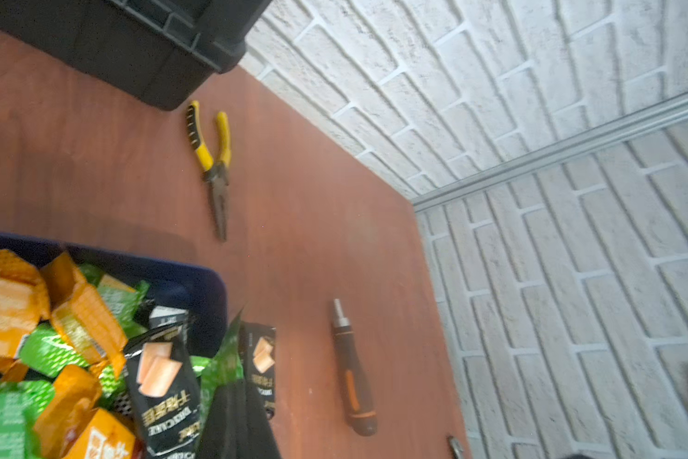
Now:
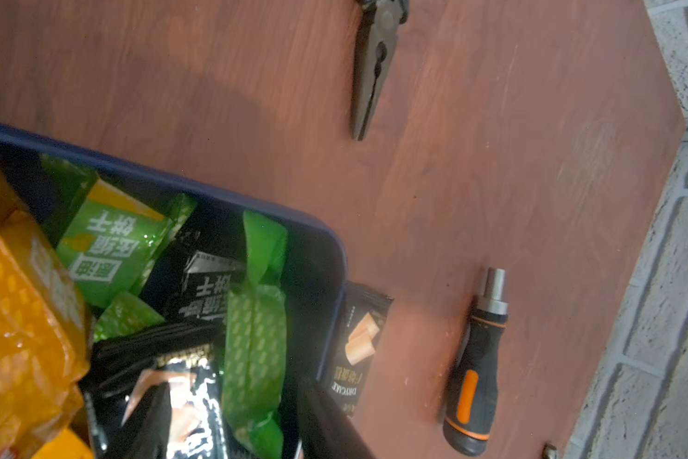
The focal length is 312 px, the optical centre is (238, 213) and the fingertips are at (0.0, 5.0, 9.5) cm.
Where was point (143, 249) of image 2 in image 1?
[127, 308]
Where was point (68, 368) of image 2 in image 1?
[117, 342]
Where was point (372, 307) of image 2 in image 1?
[263, 334]
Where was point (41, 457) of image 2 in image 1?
[92, 424]
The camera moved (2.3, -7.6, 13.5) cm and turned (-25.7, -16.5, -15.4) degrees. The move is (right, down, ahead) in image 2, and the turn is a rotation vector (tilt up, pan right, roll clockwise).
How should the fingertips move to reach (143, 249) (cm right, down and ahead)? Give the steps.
Match in image 1: (127, 308)
Lens distortion: small, but non-square pixels can throw off triangulation
Estimated depth ≈ 12.3 cm
Right of the camera = (x - centre x) × depth / focal length = (143 - 238) × 12.3 / 312 = -3.7 cm
Down from the camera = (y - centre y) × depth / focal length = (249 - 213) × 12.3 / 312 = 1.4 cm
From the fingertips = (right, down, depth) - fingertips = (-3.7, 1.4, 12.3) - (0.0, 5.0, 9.5) = (-3.7, -3.6, 2.8) cm
If I closed now, would that point be between the fingertips? no
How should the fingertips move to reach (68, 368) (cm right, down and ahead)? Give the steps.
Match in image 1: (117, 342)
Lens distortion: small
Without the rotation = (117, 342) rotated by (25.7, 16.5, 15.4) degrees = (208, 172)
Shift in y = 172 - 368 = -196 px
Pixels from centre = 172 - 213 = -41 px
Depth = (focal length × move down - pixels from centre × move ahead) / shift = (312 × (-7.6) - (-41) × 13.5) / (-196) = (-2371.2 - (-553.5)) / (-196) = -1817.7 / (-196) = 9.3 cm
Right of the camera ≈ -5.1 cm
Down from the camera ≈ 4.3 cm
From the fingertips = (right, down, depth) - fingertips = (-5.1, 4.3, 9.3) - (0.0, 5.0, 9.5) = (-5.1, -0.7, -0.2) cm
If I closed now, would that point be between the fingertips? no
